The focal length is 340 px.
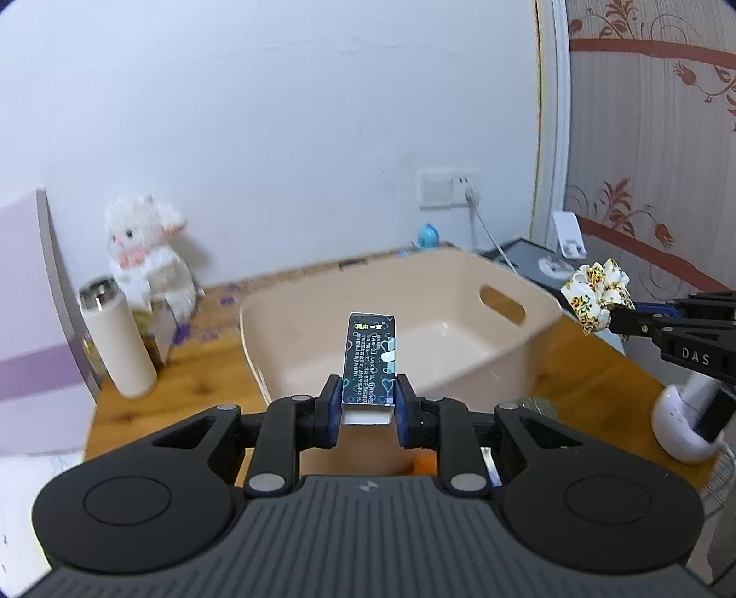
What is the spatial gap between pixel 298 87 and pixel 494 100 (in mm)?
483

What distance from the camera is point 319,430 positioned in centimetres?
9.9

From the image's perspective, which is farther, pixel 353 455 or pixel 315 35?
pixel 315 35

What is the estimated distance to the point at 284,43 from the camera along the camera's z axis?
0.49 meters

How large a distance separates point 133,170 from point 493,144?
0.81 metres

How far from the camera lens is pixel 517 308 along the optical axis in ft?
1.38

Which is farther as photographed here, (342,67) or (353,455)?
(342,67)

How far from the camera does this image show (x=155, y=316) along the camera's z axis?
0.44 meters

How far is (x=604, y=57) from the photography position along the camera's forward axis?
55.8 centimetres

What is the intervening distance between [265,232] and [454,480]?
660 millimetres

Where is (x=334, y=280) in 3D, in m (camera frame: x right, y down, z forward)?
(-0.041, -0.024, 0.400)

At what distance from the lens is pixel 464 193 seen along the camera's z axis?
0.79 metres

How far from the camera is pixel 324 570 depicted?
0.126 feet

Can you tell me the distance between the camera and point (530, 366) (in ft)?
1.01

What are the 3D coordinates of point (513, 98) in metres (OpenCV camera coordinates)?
(0.373, -0.525, 0.721)

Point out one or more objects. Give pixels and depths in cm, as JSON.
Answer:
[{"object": "beige plastic bin", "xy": [460, 322], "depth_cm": 47.7}, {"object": "small dark printed box", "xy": [370, 364], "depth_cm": 14.8}, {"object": "white flask", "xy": [117, 336], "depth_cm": 33.2}, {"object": "plush lamb", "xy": [147, 258], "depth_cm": 46.5}, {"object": "scrunchie", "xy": [598, 295], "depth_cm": 19.5}]

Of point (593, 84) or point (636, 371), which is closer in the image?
point (636, 371)

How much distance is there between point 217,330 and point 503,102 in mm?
829
